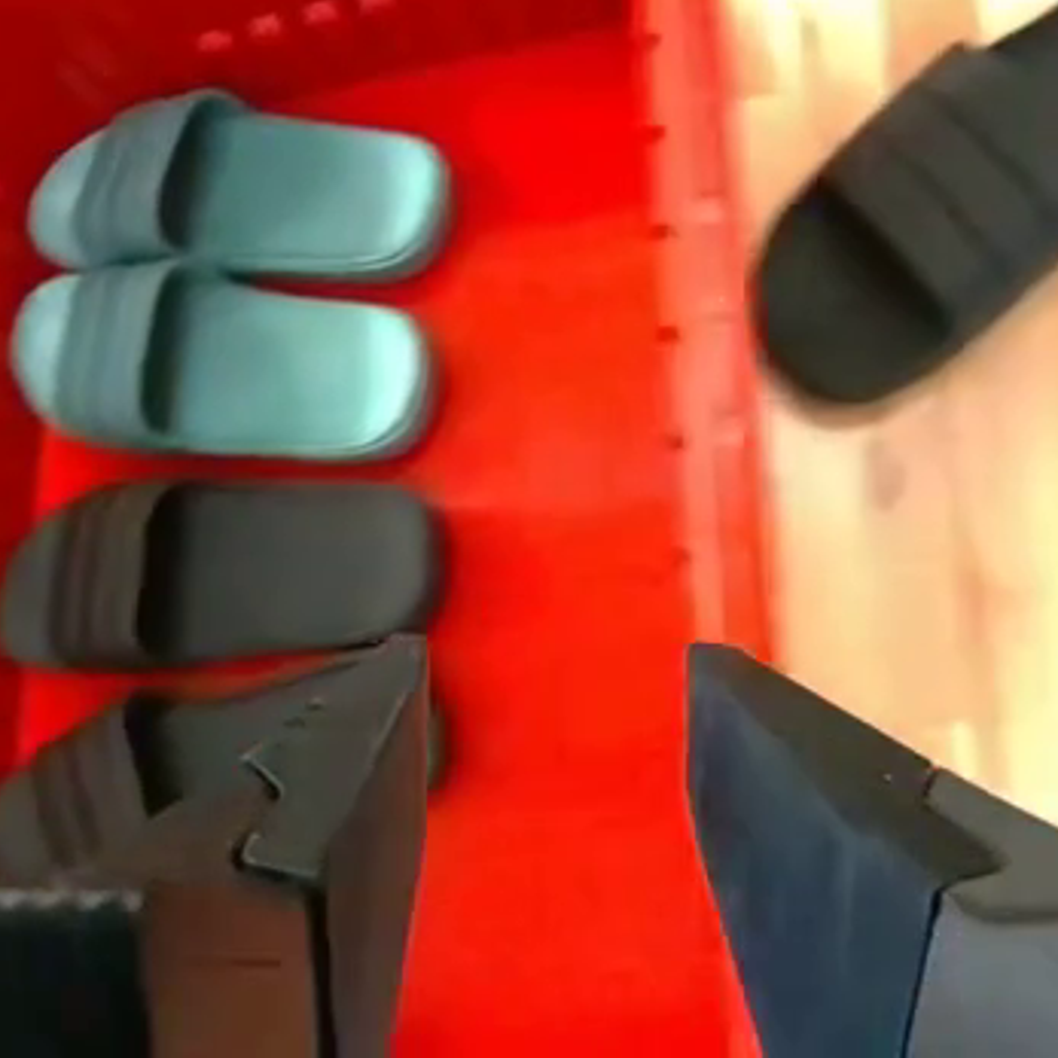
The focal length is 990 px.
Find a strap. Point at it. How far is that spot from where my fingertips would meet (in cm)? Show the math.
Where the fingertips would meet: at (575, 692), depth ≈ 11.0 cm
Strap: at (141, 144), depth ≈ 52.9 cm
Ahead = object depth - fingertip depth = 52.9 - 11.0 = 41.9 cm
Right of the fingertips ≈ -19.4 cm
Down from the fingertips ≈ -22.1 cm
Distance = √(ahead² + right² + down²) = √(41.9² + (-19.4)² + (-22.1)²) = 51.2 cm
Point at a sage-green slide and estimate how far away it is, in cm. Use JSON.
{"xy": [242, 190], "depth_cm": 53.6}
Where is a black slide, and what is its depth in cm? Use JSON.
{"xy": [1041, 123], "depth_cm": 38.3}
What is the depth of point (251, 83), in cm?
55.3
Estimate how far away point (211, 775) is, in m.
0.464
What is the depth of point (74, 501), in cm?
51.4
